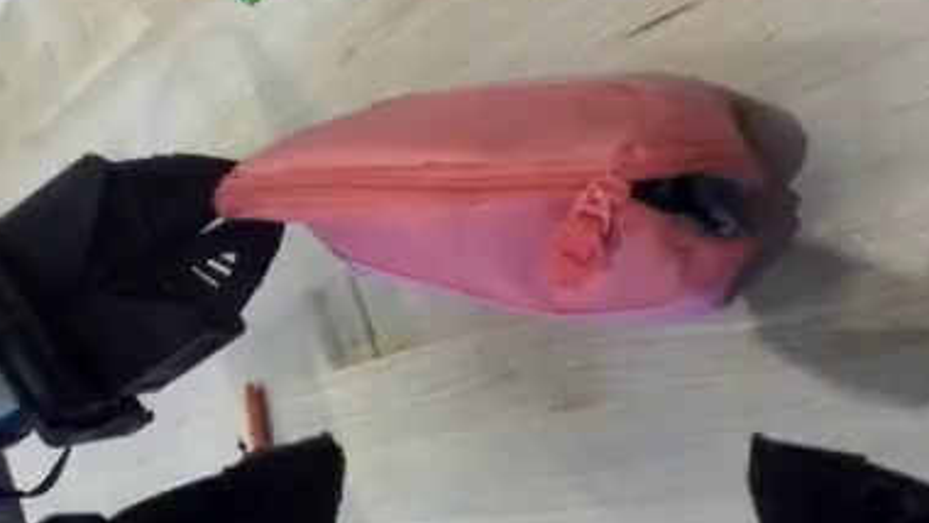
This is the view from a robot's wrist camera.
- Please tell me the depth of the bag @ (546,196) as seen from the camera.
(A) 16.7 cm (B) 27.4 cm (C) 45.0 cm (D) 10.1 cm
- B
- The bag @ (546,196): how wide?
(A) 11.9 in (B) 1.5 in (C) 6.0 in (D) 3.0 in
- D
